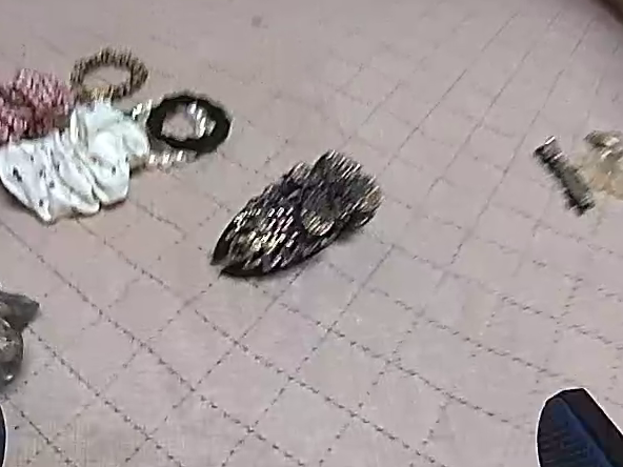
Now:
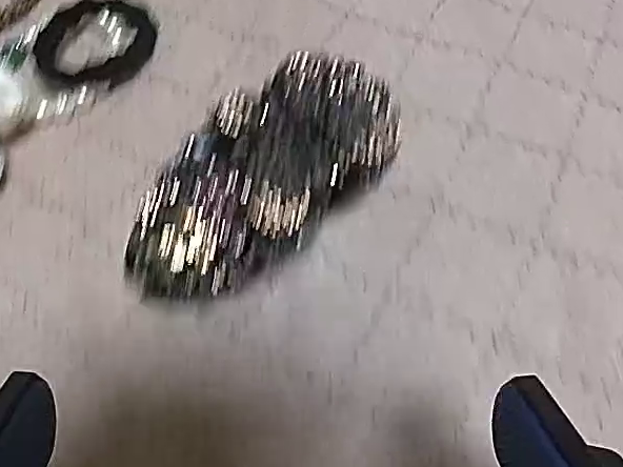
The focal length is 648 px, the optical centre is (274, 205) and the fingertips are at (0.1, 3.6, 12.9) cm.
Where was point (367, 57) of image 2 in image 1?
[363, 162]
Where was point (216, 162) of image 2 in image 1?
[283, 200]
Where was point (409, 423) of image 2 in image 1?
[370, 349]
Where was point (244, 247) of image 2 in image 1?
[293, 247]
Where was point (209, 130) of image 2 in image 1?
[283, 184]
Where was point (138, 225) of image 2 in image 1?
[230, 228]
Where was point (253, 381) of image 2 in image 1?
[284, 322]
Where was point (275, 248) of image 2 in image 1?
[307, 252]
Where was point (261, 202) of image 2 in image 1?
[310, 221]
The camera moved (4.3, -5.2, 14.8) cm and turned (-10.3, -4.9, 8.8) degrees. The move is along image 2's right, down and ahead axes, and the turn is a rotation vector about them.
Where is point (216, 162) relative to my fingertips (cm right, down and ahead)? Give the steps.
In image 1: (283, 200)
Lens distortion: small
Without the rotation = (283, 200) rotated by (10.3, 4.9, -8.8) degrees = (329, 76)
Disparity in x = 329 - 216 = 113 px
Pixels from centre = 329 - 274 = 55 px
Depth = (focal length * move right - pixels from centre * move ahead) / disparity = (648 * 4.3 - 55 * 14.8) / 113 = (2786.4 - 814) / 113 = 1972.4 / 113 = 17.5 cm
Right of the camera = (x - centre x) * depth / focal length = (216 - 274) * 17.5 / 648 = -1.6 cm
Down from the camera = (y - centre y) * depth / focal length = (162 - 205) * 17.5 / 648 = -1.2 cm
Offset = (right, down, depth) - fingertips = (-1.6, -1.2, 17.5) - (0.1, 3.6, 12.9) = (-1.7, -4.8, 4.6) cm
Would the fingertips close on that exact spot? no
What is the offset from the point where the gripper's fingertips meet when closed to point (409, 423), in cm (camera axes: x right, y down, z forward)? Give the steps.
In image 1: (370, 349)
Lens distortion: large, but it has little effect on this depth
Without the rotation = (370, 349) rotated by (10.3, 4.9, -8.8) degrees = (437, 212)
Disparity in y = 212 - 423 = -211 px
Pixels from centre = 212 - 205 = 7 px
Depth = (focal length * move down - pixels from centre * move ahead) / disparity = (648 * (-5.2) - 7 * 14.8) / (-211) = (-3369.6 - 103.6) / (-211) = -3473.2 / (-211) = 16.5 cm
Right of the camera ≈ 3.6 cm
Down from the camera ≈ 5.8 cm
Offset = (right, down, depth) - fingertips = (3.6, 5.8, 16.5) - (0.1, 3.6, 12.9) = (3.5, 2.2, 3.6) cm
Would the fingertips close on that exact spot? no
